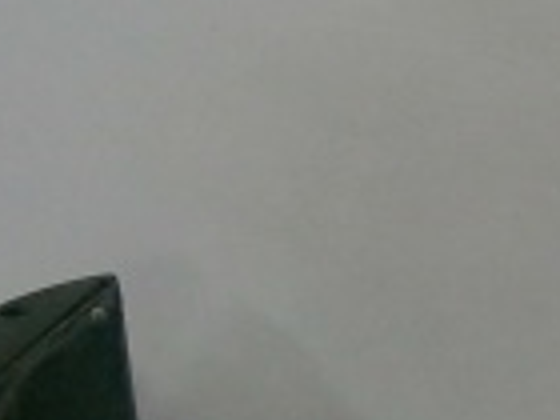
what is distance of the point at column 82, row 174 to the camera Around 5.4 inches.
How far does the camera sit from the point at column 230, row 326? It's roughly 4.9 inches from the lens.
Quick sanity check: the point at column 394, row 302 more than 6.8 inches out from the camera? No
Quick one: depth of the point at column 274, row 178? Maybe 5.3 inches.
Estimate how far from the lens the point at column 318, row 78 is. Roughly 5.5 inches from the viewpoint.
How far from the camera would you say the point at column 178, row 58 is? It's about 5.7 inches away.
Estimate the camera's range to the point at column 114, row 138. Around 5.5 inches.
